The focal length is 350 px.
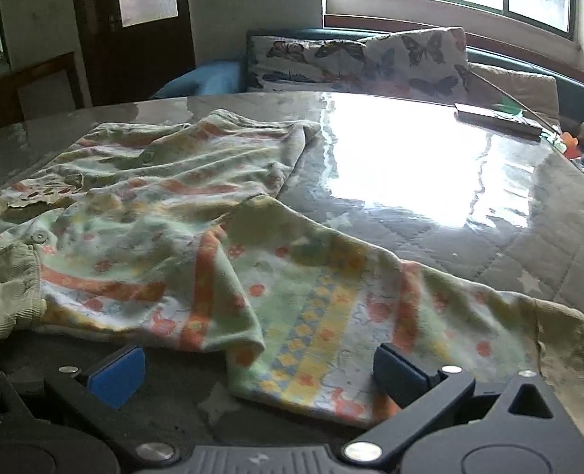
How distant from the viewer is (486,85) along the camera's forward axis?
152.8 cm

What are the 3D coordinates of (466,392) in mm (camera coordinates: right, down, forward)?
(45, 38, 76)

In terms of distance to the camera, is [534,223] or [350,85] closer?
[534,223]

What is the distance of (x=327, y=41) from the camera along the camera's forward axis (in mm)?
1620

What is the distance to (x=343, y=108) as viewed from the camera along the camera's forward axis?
1.604 feet

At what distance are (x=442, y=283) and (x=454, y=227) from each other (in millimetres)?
82

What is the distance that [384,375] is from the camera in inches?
4.89

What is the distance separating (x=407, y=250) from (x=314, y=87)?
5.088 feet

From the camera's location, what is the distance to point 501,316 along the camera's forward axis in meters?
0.179

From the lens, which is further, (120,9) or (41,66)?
(120,9)

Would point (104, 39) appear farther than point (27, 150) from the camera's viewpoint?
Yes

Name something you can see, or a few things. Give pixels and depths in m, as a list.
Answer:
- patterned garment (162,218): 0.248 m
- grey star-patterned tabletop (496,237): 0.247 m

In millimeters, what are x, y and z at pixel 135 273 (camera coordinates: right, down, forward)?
(-98, 22, 205)

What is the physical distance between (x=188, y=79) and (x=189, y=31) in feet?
2.710

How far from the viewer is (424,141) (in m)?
0.399

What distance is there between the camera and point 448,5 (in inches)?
77.33

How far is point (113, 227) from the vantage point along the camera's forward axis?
0.826ft

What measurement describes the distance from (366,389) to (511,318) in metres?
0.103
